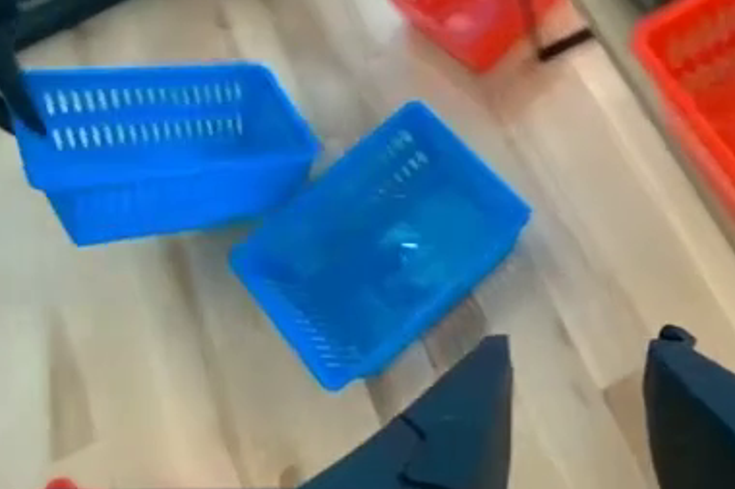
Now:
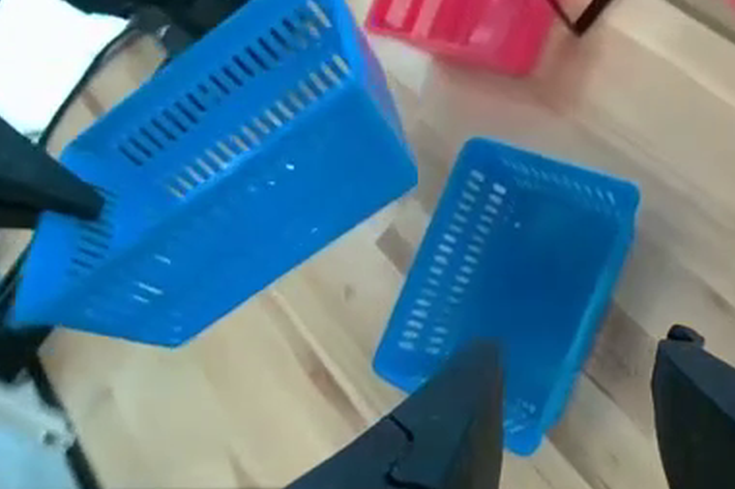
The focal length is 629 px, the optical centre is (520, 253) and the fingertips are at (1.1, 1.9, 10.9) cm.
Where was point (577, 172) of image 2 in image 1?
[490, 176]
